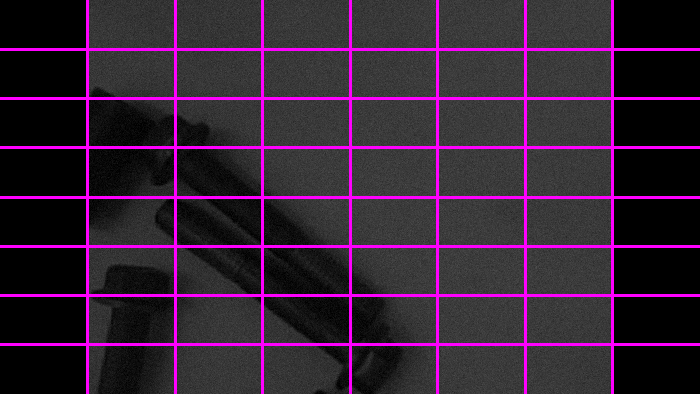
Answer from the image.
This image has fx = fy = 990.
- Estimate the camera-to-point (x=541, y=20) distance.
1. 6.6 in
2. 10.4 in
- 2.
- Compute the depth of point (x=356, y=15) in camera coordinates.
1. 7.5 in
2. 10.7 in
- 2.
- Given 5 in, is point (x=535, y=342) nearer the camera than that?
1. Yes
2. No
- 2.
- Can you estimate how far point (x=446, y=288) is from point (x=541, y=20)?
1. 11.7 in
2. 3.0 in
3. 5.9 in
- 2.
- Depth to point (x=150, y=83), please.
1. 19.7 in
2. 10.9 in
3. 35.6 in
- 2.
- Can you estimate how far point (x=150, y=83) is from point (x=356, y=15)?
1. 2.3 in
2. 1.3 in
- 1.
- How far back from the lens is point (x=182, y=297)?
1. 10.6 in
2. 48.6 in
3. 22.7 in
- 1.
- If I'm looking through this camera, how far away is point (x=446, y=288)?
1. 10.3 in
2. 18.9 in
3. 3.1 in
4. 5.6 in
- 1.
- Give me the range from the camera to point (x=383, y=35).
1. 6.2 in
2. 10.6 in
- 2.
